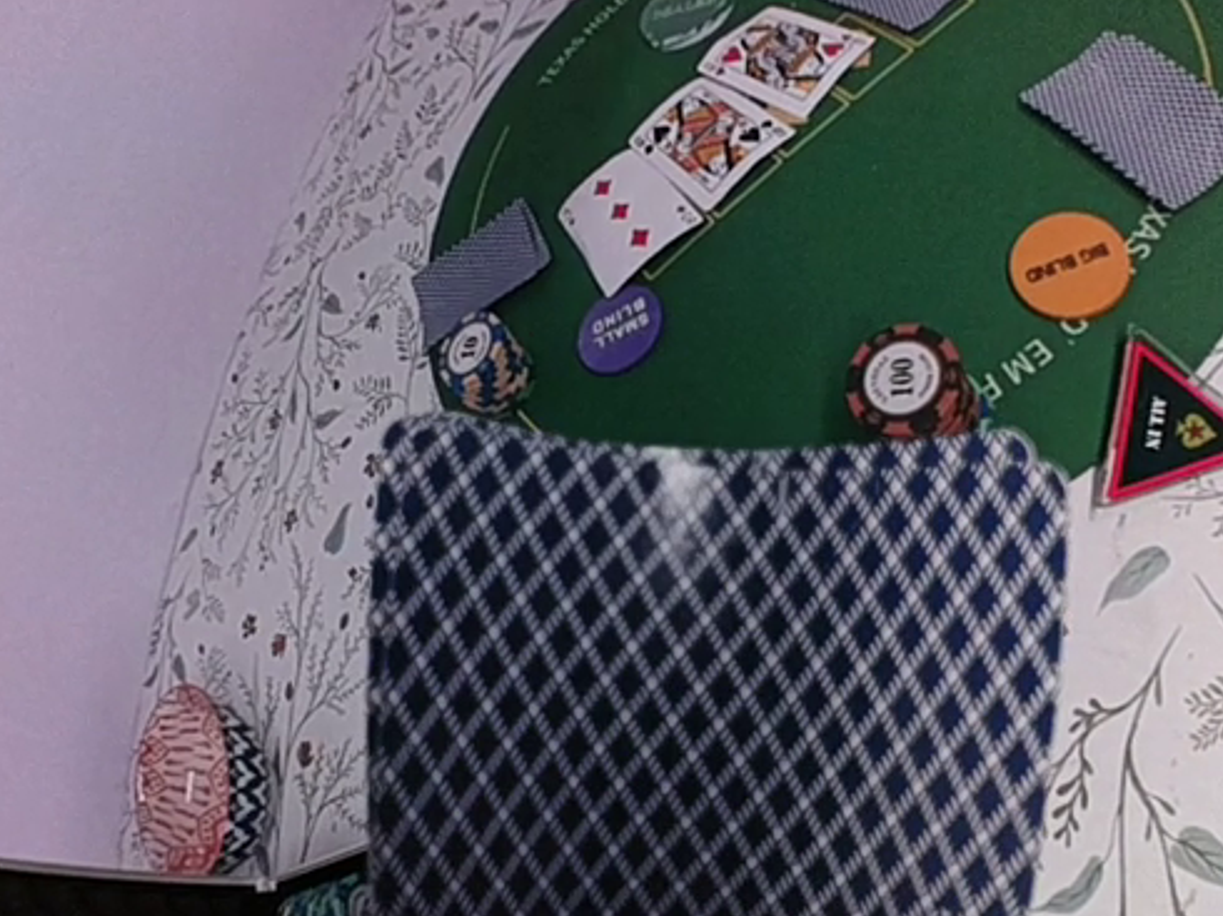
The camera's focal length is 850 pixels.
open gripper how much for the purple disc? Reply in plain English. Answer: My estimate is 0.046 meters.
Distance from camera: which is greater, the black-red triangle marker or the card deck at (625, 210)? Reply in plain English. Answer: I'd go with the card deck.
